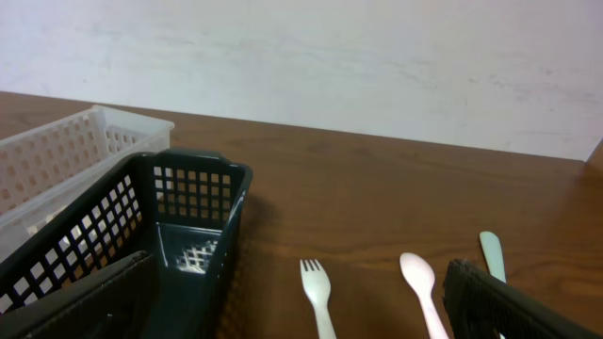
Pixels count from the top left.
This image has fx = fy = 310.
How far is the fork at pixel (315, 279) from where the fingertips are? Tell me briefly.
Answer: 8.2 inches in a straight line.
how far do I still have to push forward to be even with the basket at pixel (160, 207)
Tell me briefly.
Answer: 8.3 inches in the pointing direction.
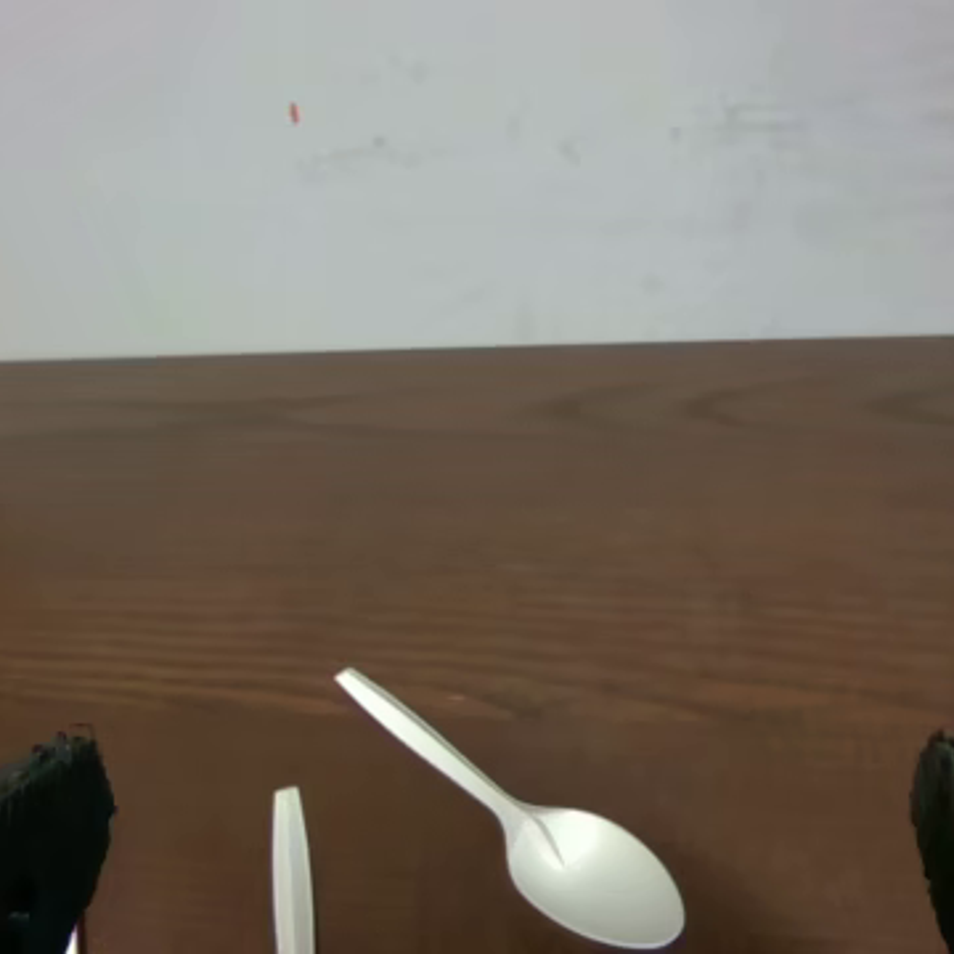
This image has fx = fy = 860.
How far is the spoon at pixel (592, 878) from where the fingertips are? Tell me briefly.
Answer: 7.3 inches in a straight line.
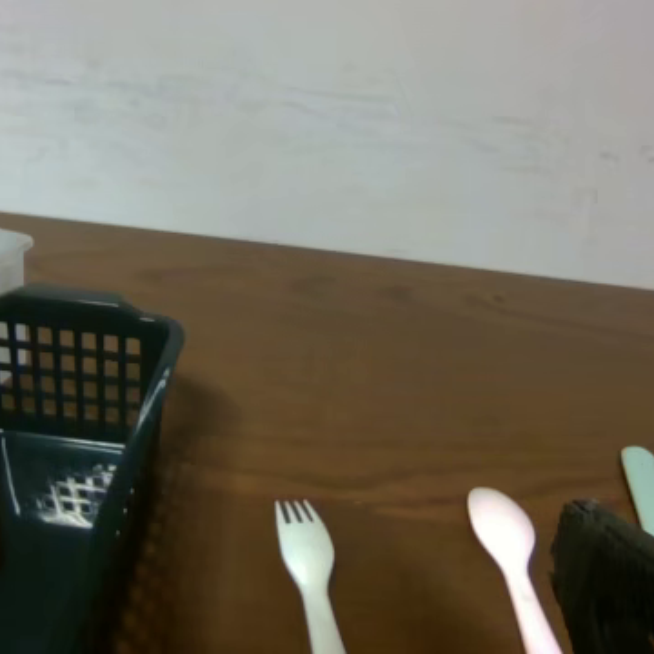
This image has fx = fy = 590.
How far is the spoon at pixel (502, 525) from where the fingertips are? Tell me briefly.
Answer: 10.0 inches in a straight line.
